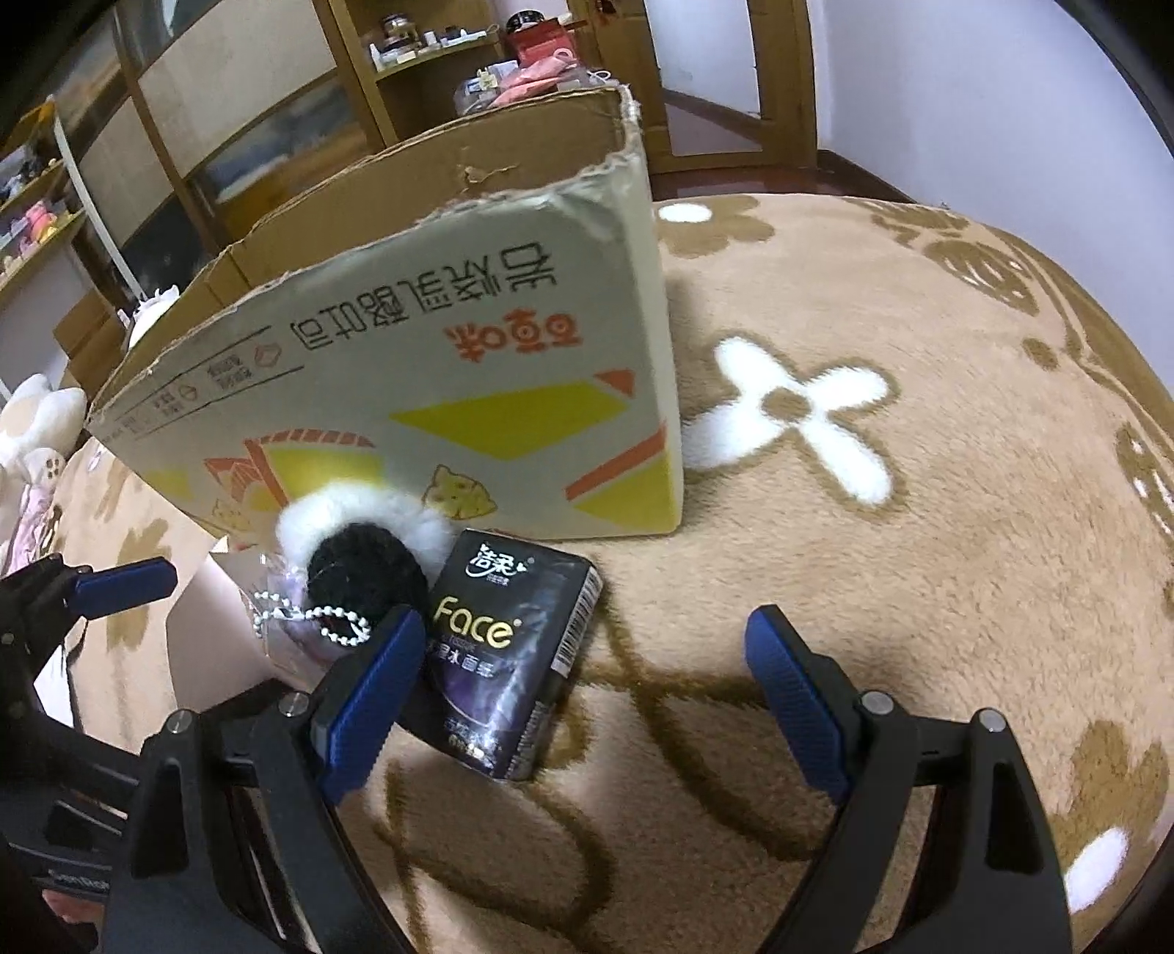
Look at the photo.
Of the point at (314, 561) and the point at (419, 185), the point at (314, 561) is lower.
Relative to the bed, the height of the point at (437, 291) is 9 cm.
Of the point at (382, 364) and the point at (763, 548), the point at (382, 364) is higher.
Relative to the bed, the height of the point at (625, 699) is 0 cm.
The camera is 12 cm above the bed.
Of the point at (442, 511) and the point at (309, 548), the point at (442, 511) is lower.
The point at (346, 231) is 9 cm above the bed.
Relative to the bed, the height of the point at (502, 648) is 2 cm.
